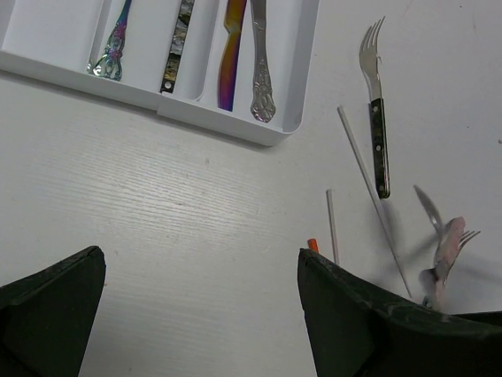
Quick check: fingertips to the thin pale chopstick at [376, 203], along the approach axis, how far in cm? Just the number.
18.3

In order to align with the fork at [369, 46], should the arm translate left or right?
right

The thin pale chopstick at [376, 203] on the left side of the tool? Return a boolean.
False

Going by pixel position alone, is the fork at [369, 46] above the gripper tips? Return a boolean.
True

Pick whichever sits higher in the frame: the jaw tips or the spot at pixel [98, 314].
The jaw tips

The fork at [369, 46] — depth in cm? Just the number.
41.6

